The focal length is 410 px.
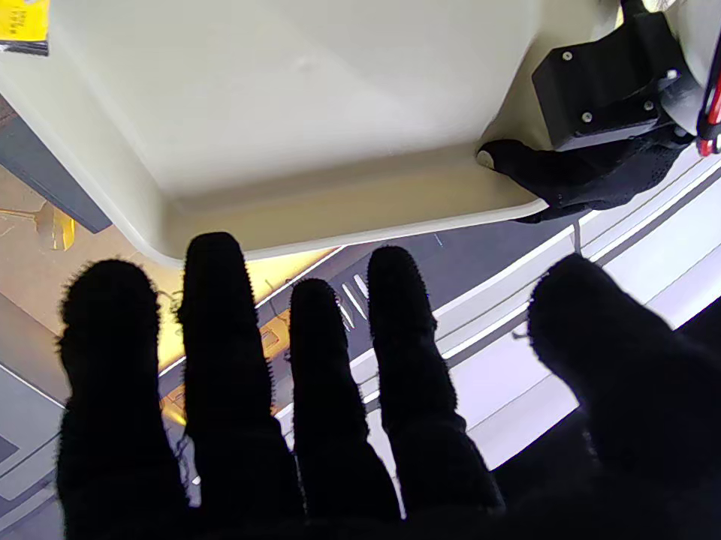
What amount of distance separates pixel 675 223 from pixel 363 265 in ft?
2.056

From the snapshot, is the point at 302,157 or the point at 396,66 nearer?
the point at 396,66

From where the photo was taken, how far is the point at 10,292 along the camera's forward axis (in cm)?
45.8

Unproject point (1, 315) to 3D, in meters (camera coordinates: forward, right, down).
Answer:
(0.463, -0.424, 0.054)

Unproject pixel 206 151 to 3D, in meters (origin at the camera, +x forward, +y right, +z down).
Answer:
(0.297, -0.114, -0.087)

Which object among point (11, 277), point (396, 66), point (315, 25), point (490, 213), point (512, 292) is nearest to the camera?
point (315, 25)

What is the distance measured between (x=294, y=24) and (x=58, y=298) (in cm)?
44.3

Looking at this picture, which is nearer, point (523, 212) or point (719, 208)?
point (523, 212)

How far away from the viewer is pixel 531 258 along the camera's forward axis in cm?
72.1

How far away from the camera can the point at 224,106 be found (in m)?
0.274

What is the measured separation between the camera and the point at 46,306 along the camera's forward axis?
477 mm

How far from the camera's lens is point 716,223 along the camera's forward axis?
2.770 ft

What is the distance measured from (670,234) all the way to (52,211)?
100.9 centimetres

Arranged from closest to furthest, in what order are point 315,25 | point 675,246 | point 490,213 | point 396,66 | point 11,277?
point 315,25 → point 396,66 → point 490,213 → point 11,277 → point 675,246

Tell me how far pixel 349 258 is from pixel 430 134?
0.327 meters

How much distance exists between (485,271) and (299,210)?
1.509ft

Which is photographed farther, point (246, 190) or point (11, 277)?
point (11, 277)

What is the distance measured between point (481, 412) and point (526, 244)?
0.973ft

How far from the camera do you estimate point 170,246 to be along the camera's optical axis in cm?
31.2

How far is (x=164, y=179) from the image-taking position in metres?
0.308

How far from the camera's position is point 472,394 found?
69.0 centimetres

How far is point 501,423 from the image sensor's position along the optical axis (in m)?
0.720

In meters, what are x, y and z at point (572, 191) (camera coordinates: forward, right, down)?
(0.257, 0.130, -0.048)
